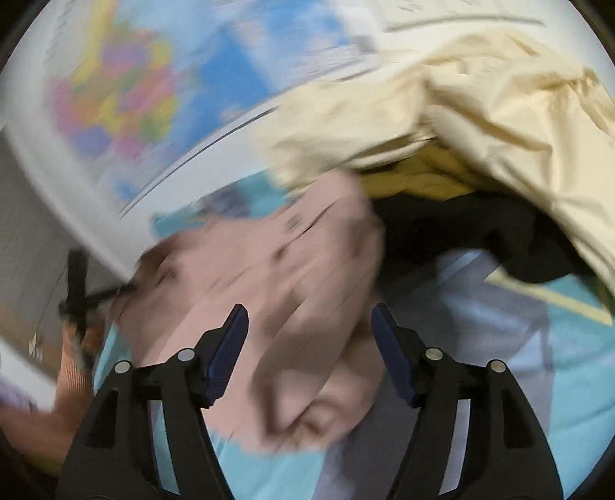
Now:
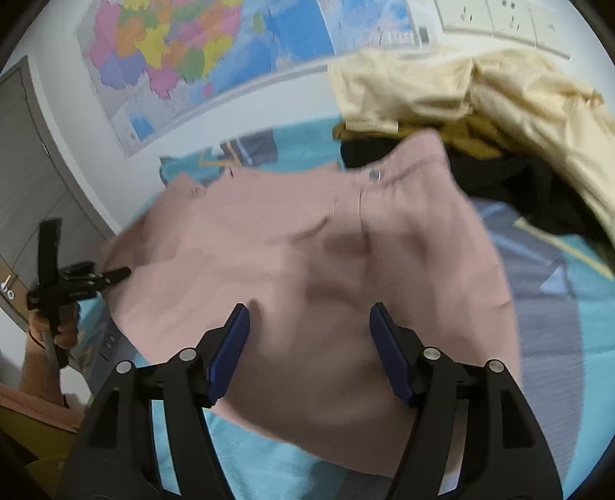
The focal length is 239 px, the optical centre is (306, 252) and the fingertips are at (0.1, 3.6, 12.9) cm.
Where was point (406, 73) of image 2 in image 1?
[343, 113]
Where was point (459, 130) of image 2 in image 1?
[416, 168]
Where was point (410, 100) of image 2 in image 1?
[347, 157]
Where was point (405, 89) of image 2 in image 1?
[338, 143]
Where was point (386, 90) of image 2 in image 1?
[318, 149]
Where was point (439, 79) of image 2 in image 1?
[382, 109]
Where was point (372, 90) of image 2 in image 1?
[303, 153]
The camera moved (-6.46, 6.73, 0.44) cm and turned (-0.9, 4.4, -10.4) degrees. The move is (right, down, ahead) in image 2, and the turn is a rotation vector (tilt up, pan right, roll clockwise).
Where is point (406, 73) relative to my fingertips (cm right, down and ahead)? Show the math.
Match in image 1: (343, 113)
Lens distortion: too large to triangulate
Estimated depth ≈ 16.4 cm
Right of the camera ≈ 9.5 cm
Down from the camera ≈ -17.0 cm
From the fingertips = (right, down, depth) - fingertips = (9.5, -17.0, 16.4) - (0.1, 3.6, 12.9) = (9.4, -20.6, 3.5) cm
Between the fingers? no
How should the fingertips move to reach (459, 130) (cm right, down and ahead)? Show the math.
Match in image 1: (416, 168)
Lens distortion: too large to triangulate
Estimated depth ≈ 18.6 cm
Right of the camera ≈ 16.0 cm
Down from the camera ≈ -12.7 cm
From the fingertips = (right, down, depth) - fingertips = (16.0, -12.7, 18.6) - (0.1, 3.6, 12.9) = (15.9, -16.3, 5.7) cm
Between the fingers? no
